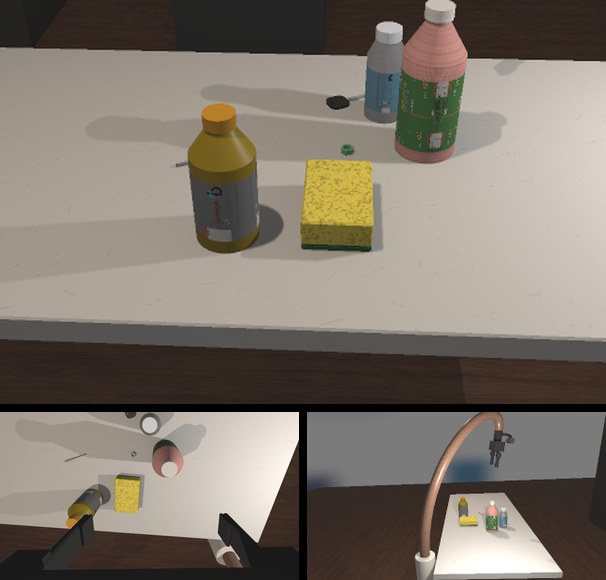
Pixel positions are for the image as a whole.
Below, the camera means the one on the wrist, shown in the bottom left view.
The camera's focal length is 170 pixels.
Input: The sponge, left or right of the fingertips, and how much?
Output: left 8.2 centimeters
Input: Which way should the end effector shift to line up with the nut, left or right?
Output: left
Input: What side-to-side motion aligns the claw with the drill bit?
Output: left 22.4 centimeters
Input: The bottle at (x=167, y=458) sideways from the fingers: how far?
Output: right 2.1 centimeters
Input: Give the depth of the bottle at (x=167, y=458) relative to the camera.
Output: 32.7 centimeters
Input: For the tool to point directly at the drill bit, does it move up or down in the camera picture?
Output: up
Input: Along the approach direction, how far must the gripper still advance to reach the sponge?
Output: 33.9 centimeters
